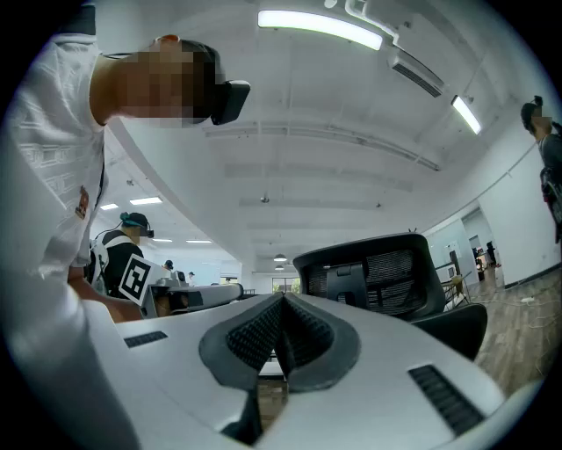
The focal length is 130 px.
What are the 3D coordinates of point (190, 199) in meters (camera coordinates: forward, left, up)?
(2.043, 1.627, 0.469)

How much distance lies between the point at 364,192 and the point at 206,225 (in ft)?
16.448

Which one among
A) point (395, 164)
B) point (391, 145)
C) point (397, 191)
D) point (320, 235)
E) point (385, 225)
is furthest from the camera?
point (320, 235)

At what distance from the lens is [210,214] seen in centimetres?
290.1

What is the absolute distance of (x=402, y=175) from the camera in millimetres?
3288

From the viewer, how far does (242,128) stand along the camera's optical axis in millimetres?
2180

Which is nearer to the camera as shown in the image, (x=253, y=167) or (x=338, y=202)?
(x=253, y=167)

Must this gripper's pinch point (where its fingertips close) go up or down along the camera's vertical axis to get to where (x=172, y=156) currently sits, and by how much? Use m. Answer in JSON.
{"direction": "up", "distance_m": 1.039}

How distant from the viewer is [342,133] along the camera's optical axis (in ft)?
7.350

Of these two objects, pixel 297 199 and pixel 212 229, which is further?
pixel 297 199

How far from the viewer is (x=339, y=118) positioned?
2.040 m

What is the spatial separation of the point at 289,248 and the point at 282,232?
1.705 meters

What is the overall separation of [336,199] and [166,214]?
6.700m

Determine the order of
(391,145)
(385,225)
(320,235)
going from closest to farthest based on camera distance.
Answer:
(391,145)
(385,225)
(320,235)

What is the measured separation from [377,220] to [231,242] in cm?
654.5

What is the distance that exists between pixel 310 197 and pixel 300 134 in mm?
2447

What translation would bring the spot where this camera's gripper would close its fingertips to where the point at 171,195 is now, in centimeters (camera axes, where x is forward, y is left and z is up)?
(152.1, 165.3, 50.5)

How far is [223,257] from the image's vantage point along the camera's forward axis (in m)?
6.850

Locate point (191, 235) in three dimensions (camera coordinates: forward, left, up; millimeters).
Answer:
(6021, 4634, -530)

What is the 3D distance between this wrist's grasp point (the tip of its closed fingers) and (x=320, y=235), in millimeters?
7087

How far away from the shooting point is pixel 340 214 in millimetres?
5417

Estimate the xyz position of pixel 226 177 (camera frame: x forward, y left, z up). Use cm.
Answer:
(353.1, 161.9, 137.3)

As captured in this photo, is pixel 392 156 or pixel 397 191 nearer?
pixel 392 156

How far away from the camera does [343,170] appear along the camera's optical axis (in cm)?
347.1

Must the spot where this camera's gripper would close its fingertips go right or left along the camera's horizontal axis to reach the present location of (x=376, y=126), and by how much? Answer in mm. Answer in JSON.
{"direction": "right", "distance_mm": 2010}

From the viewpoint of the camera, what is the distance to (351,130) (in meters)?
2.240

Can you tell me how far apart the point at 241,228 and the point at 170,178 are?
155.98 inches
